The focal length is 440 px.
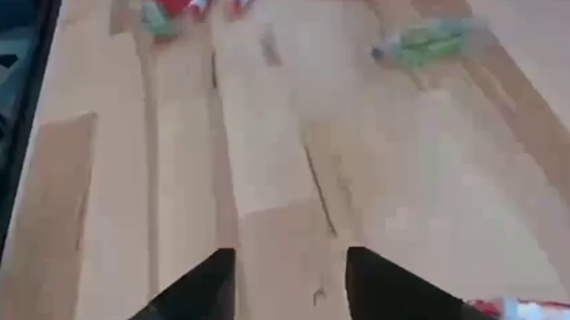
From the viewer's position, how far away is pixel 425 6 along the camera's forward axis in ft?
1.054

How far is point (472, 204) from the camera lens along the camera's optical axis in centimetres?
21.8

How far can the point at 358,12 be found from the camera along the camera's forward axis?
32.9cm

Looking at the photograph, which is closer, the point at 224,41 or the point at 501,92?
the point at 501,92

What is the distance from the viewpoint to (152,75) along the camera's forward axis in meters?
0.321

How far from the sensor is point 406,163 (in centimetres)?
23.9

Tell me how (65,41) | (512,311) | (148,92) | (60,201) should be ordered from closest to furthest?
(512,311)
(60,201)
(148,92)
(65,41)

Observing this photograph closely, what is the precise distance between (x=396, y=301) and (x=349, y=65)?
0.235m

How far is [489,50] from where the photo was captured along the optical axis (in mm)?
284

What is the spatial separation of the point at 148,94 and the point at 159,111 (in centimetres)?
2.2

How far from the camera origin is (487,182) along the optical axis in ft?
0.738

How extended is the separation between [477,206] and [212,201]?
134 millimetres

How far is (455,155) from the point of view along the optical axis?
0.782ft

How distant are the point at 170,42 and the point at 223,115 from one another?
0.100 meters

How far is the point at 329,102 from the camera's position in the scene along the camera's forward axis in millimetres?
276

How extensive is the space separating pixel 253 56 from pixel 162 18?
0.337 ft

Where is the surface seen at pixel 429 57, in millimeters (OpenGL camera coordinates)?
(90, 63, -288)

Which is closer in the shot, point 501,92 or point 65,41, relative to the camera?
point 501,92

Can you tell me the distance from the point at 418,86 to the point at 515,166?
0.074 m

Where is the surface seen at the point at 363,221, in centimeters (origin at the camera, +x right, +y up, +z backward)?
(3.8, -3.1, -22.1)

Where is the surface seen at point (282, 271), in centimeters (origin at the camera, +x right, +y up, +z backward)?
(-0.1, -5.4, -20.9)

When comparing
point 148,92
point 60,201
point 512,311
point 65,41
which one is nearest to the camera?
point 512,311

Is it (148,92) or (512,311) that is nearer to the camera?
(512,311)
